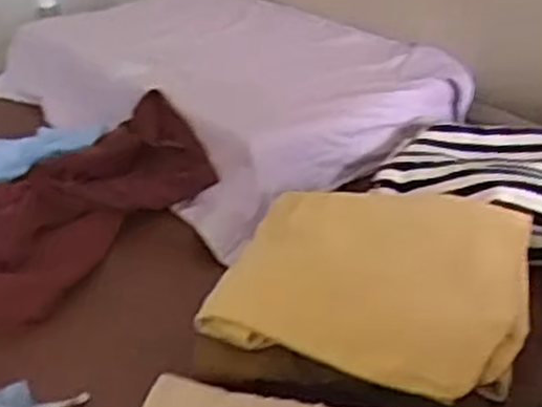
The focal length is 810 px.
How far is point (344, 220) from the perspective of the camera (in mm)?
752

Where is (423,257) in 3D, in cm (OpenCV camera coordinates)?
(13.4, 4.9, 73.1)

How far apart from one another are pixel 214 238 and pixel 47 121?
1.518 feet

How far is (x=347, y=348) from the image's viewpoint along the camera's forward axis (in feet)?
2.13

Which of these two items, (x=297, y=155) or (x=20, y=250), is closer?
(x=20, y=250)

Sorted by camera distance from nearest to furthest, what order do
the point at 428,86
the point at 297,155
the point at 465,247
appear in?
the point at 465,247
the point at 297,155
the point at 428,86

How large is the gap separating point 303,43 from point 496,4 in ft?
1.18

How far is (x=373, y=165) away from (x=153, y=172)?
0.27 meters

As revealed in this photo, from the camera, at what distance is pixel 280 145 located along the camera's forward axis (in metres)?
0.94

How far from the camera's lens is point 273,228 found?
0.73 meters

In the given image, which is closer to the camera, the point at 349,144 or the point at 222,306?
the point at 222,306

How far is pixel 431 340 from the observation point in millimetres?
660

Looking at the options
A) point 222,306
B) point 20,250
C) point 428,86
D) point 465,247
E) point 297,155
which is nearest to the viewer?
point 222,306

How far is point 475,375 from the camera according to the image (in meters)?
0.63

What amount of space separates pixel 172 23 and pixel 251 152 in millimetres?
458

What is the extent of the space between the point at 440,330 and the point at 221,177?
35.1 cm

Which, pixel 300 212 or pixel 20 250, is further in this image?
pixel 20 250

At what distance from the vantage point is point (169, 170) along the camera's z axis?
93.8cm

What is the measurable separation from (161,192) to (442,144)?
328 mm

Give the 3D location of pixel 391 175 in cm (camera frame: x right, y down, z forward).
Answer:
(13.1, -3.0, 90.8)

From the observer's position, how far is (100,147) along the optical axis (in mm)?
942

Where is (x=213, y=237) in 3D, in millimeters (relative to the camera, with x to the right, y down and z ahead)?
(-63, 37, 873)

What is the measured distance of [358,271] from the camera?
2.331 feet
